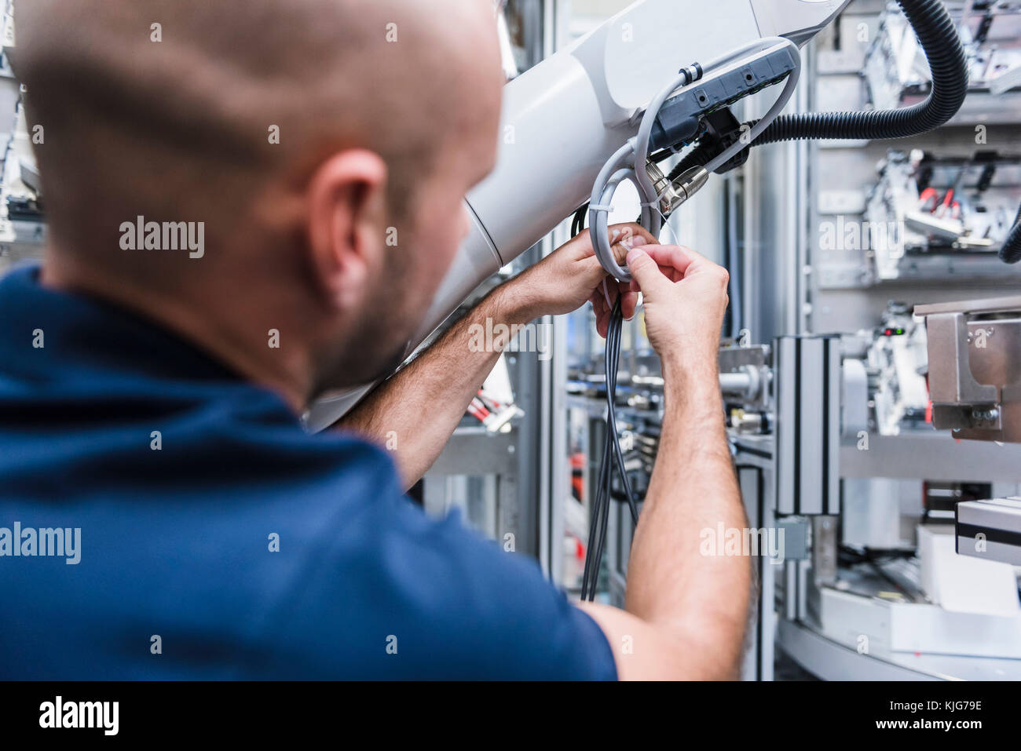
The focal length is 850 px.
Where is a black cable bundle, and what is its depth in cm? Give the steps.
Pixel: (605, 465)
Opposite edges: (591, 600), (621, 297)
Size in the image = sqrt((621 - 591)^2 + (600 - 297)^2) = 304 px
Actual size ≈ 29.0 cm
Depth = focal length * actual size / size in the image = 850 * 29.0 / 304 = 81.1 cm
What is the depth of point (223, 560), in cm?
43.9
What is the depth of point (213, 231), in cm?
45.4
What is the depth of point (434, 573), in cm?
46.9
